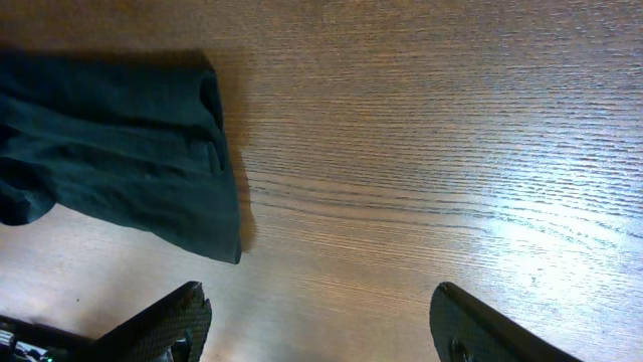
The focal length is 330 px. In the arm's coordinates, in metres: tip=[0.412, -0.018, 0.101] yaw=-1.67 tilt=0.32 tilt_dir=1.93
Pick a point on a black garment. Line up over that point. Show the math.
Black garment: pixel (115, 145)
Spot straight below the gripper: (374, 142)
Error right in the image: about -0.172 m
Error up in the image: about -0.018 m
Image right, in the arm's axes = (cos(yaw), sin(yaw)) = (cos(-1.67), sin(-1.67)) = (-0.099, -0.995)
Image up, in the arm's axes = (-sin(yaw), cos(yaw)) = (0.995, -0.099)
Move = error right * image right + error up * image up = -0.172 * (-0.099, -0.995) + (-0.018) * (0.995, -0.099) = (-0.001, 0.173) m
Goal = tip + move = (0.412, -0.018) + (-0.001, 0.173) = (0.411, 0.155) m
Length of the move = sqrt((-0.001)^2 + 0.173^2) = 0.173 m
Already lined up (within 0.02 m)? 0.173 >= 0.02, so no
